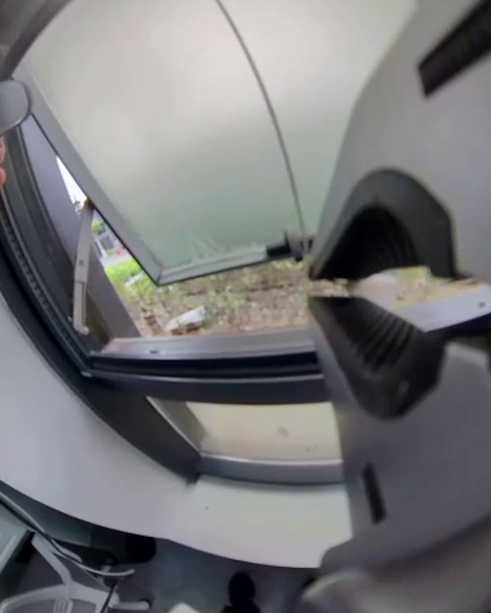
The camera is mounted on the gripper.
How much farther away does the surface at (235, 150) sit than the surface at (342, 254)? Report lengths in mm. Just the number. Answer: 212
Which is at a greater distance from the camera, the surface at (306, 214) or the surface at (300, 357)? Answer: surface at (306, 214)
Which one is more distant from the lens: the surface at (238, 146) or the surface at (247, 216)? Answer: surface at (247, 216)
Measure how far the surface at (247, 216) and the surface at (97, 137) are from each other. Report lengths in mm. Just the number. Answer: 379
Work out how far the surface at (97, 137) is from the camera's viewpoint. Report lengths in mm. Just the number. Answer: 248
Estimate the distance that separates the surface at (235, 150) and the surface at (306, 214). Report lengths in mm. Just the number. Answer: 202
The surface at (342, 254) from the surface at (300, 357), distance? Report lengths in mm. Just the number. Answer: 154
